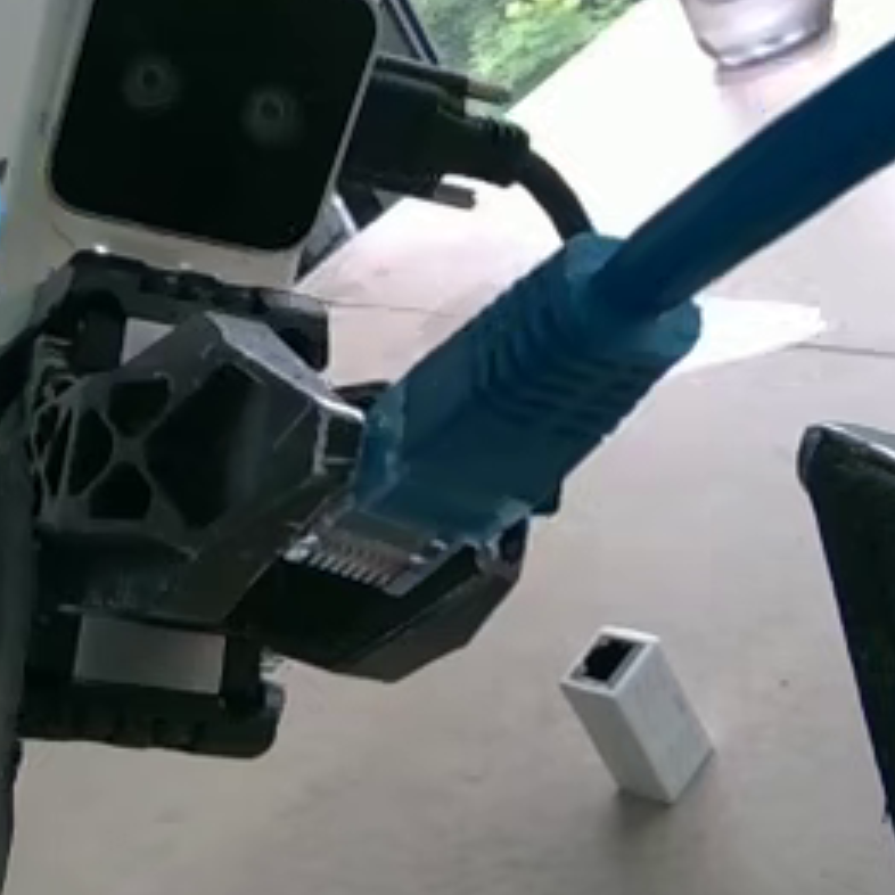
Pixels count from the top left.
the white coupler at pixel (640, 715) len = 3.7 centimetres
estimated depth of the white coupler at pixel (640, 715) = 29.0 centimetres
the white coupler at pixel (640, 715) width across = 2.2 centimetres
